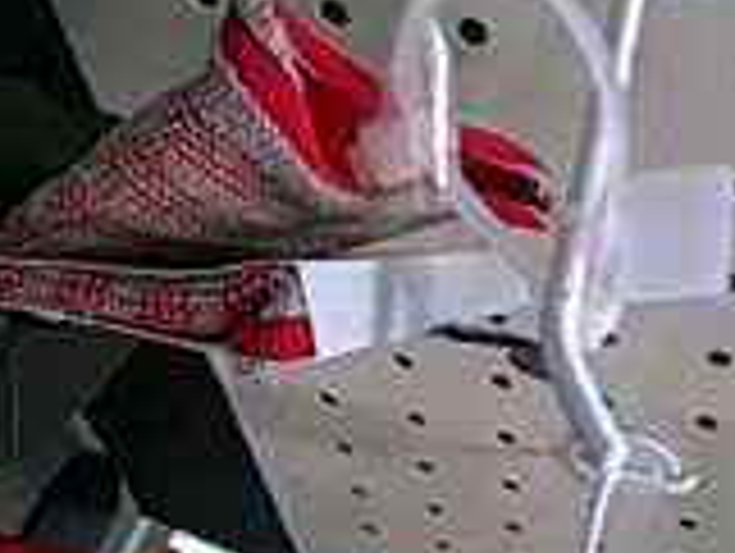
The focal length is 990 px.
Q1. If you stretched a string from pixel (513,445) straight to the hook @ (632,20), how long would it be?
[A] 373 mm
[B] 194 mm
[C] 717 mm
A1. B

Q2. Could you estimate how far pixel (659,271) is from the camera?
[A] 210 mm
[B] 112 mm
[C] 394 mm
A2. B

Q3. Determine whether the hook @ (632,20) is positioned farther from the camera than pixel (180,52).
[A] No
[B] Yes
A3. A

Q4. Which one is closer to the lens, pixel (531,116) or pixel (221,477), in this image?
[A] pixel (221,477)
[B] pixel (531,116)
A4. B

